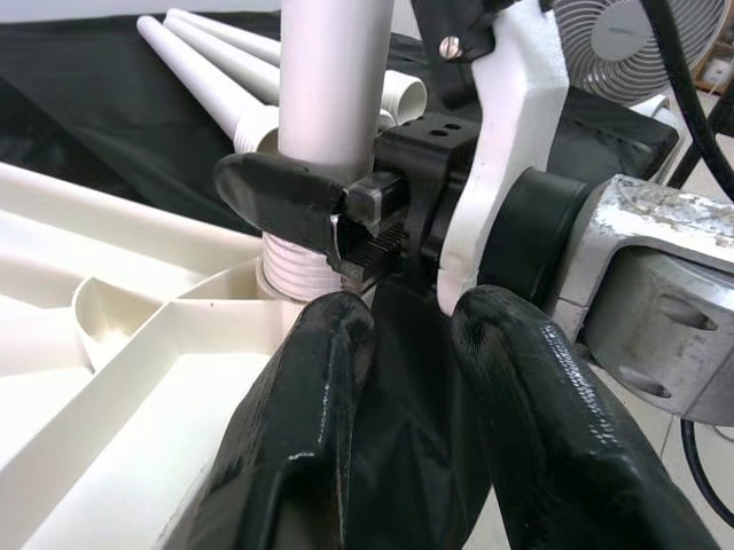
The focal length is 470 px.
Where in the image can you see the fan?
(624, 39)

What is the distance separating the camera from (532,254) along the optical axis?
0.11 metres

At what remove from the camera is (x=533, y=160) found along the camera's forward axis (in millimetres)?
121

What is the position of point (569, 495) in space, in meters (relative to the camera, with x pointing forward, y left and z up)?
(0.057, -0.024, -0.027)

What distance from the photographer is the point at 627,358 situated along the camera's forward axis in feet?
0.35

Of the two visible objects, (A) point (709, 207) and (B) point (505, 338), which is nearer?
(B) point (505, 338)

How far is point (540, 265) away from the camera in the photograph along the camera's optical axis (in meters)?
0.11

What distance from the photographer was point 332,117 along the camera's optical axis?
130 millimetres

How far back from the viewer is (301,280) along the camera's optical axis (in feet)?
0.51

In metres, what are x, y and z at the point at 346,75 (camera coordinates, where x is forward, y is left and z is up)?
(0.125, 0.007, 0.053)

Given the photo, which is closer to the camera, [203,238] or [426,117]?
[426,117]

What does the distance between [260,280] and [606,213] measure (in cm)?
11.5

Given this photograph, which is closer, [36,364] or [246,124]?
[36,364]

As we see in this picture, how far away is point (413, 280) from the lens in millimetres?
138

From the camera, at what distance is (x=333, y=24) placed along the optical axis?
0.387ft

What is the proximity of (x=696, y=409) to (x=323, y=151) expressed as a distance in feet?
0.36

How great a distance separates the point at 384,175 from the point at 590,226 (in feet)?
0.17
